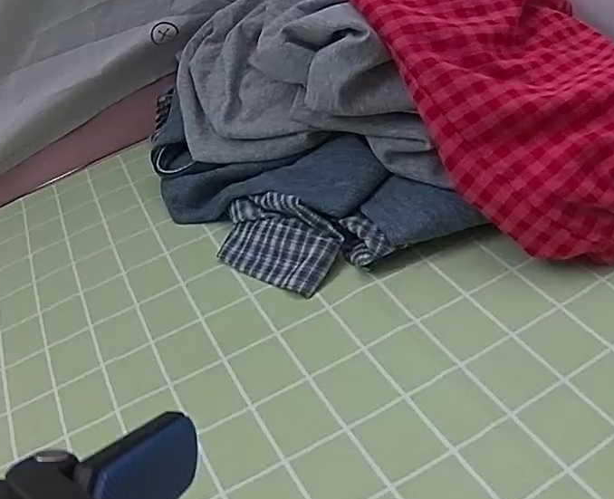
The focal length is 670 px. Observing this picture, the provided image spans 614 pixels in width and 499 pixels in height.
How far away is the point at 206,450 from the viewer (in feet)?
1.18

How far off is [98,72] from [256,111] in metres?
0.23

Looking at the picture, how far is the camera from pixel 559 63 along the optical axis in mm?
421

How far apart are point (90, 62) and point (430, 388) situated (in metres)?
0.49

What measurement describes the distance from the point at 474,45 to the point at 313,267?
0.591 feet

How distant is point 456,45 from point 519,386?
0.22m

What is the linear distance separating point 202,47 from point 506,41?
300 millimetres

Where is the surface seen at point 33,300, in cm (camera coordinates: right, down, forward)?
(-22.3, 4.0, 51.5)

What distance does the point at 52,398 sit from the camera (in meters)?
0.42

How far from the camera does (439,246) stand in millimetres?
456

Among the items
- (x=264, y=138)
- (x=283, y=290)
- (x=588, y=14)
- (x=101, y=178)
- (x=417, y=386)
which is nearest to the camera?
(x=417, y=386)

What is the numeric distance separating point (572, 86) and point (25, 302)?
439 mm

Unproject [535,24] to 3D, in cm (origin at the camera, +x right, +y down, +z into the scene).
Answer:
(16.0, -16.3, 44.4)

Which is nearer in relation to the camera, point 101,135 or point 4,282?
point 4,282

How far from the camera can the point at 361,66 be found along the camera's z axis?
42.5 centimetres

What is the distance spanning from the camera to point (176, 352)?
1.410 ft

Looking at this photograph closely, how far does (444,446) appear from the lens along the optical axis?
32.7 centimetres

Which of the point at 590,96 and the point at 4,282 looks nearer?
the point at 590,96

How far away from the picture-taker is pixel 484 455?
1.036 ft

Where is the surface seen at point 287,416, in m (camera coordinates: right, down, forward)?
(-0.012, 0.092, 0.368)

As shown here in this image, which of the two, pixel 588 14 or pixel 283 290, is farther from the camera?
pixel 588 14

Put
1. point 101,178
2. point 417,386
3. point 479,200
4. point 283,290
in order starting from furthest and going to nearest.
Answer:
point 101,178
point 283,290
point 479,200
point 417,386

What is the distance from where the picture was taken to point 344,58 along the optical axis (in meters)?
0.43
